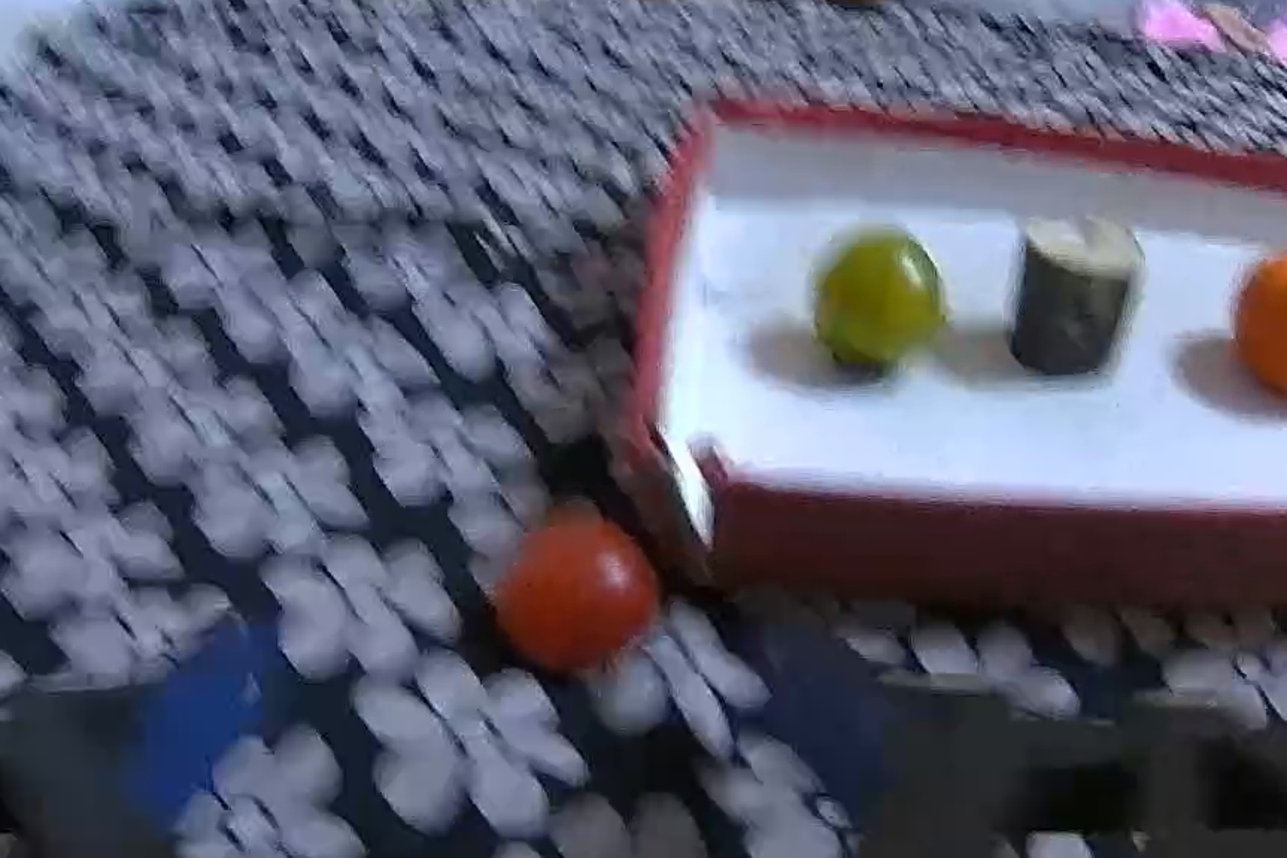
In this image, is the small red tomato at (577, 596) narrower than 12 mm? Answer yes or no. No
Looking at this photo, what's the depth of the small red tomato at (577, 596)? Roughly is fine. Approximately 181 mm
